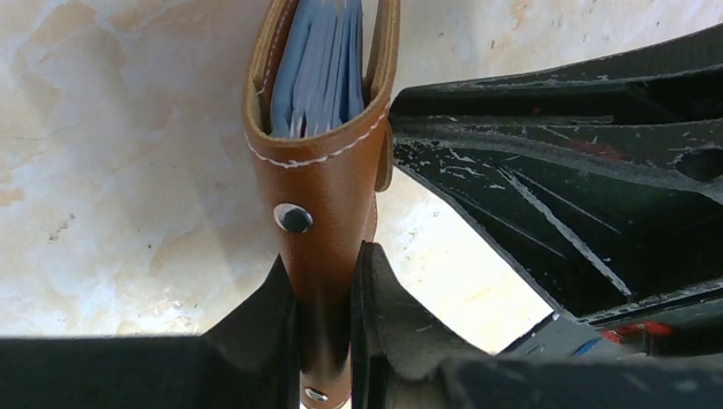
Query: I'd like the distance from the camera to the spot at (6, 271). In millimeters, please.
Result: 125
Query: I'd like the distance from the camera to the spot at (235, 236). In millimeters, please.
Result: 162
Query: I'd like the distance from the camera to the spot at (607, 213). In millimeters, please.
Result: 133
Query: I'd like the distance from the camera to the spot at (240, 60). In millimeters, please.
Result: 138
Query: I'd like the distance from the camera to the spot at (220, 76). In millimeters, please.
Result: 136
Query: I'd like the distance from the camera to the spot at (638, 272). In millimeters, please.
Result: 134
